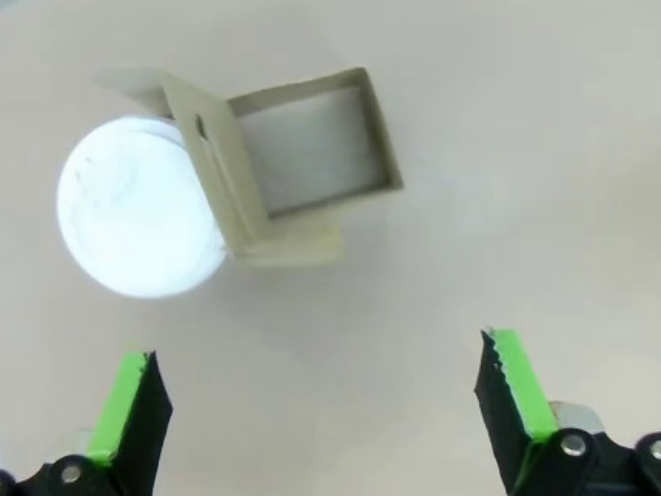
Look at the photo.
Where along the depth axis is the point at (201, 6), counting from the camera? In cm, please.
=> It's roughly 41.8 cm from the lens.
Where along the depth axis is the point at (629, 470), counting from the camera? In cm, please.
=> It's roughly 8.9 cm from the lens.
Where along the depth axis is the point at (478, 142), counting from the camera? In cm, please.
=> It's roughly 42.9 cm from the lens.
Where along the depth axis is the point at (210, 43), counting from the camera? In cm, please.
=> It's roughly 42.2 cm from the lens.
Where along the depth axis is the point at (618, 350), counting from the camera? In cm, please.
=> It's roughly 44.9 cm from the lens.
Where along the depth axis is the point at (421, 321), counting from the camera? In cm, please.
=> It's roughly 44.8 cm from the lens.
